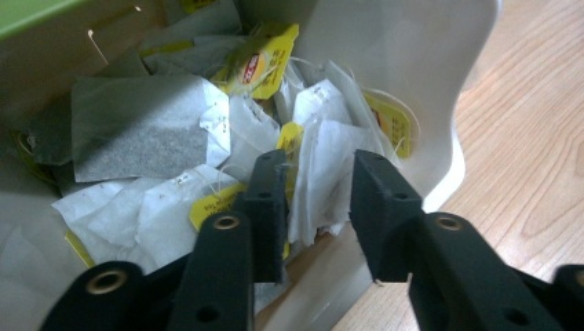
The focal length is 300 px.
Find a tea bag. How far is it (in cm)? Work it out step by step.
Position in the image: (141, 134)
Edges: (72, 130), (226, 124)
Size in pixels = sqrt((226 - 72)^2 + (130 - 124)^2) = 154 px
Physical size ≈ 5.7 cm
Distance = focal length * physical size / size in pixels = 300 * 5.7 / 154 = 11.1 cm
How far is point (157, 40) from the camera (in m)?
0.147
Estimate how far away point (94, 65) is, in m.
0.138
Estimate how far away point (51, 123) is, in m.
0.127
